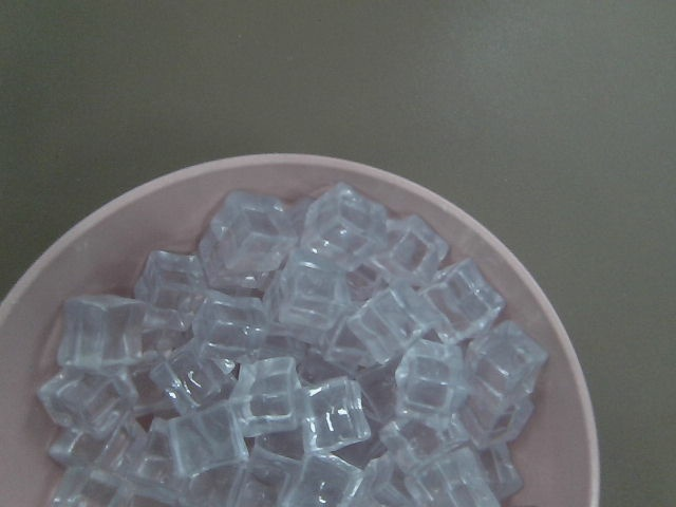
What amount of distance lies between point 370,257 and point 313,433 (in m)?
0.071

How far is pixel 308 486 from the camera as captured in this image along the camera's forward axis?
0.620ft

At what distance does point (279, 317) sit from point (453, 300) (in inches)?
2.60

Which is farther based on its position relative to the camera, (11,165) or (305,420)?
(11,165)

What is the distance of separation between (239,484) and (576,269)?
0.205 meters

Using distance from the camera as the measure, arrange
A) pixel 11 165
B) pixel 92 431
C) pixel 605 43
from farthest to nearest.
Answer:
1. pixel 605 43
2. pixel 11 165
3. pixel 92 431

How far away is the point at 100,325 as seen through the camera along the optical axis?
17.0 centimetres

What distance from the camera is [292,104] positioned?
26.8 cm

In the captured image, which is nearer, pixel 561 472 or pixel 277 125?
pixel 561 472

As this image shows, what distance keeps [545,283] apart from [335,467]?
0.153 m

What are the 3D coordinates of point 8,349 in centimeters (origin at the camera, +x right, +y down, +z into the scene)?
(-10.3, 2.9, 15.3)

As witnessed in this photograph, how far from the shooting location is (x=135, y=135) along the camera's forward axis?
0.845 feet

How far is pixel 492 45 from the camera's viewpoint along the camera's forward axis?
0.284 meters

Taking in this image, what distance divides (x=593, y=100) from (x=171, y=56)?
0.789 feet

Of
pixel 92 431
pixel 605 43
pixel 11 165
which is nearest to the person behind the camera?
pixel 92 431

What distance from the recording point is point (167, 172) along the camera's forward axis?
10.07 inches

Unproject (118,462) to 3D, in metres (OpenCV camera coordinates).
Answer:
(-0.079, 0.074, 0.176)

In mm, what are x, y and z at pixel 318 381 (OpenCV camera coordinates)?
(-8, 50, 193)

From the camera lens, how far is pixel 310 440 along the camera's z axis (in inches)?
7.39

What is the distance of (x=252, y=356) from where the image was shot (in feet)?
0.621

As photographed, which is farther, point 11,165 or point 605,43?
point 605,43

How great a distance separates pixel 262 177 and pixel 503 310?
0.100 meters

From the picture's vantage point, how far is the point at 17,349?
155 mm
